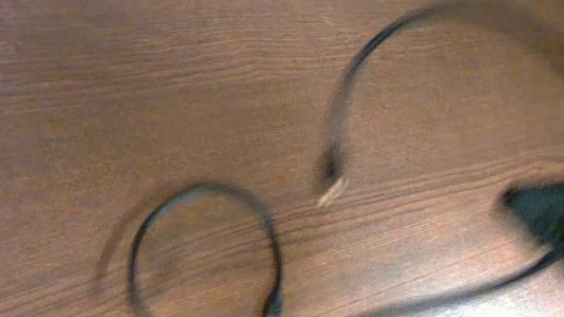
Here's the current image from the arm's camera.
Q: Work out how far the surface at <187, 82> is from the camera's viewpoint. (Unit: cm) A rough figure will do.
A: 45cm
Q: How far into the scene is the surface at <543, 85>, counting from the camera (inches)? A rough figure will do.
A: 24in
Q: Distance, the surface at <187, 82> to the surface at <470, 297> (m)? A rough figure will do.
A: 0.36m
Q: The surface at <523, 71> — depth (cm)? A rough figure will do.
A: 59cm
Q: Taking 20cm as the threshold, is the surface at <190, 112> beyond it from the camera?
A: Yes
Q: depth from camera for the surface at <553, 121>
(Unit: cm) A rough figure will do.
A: 58cm
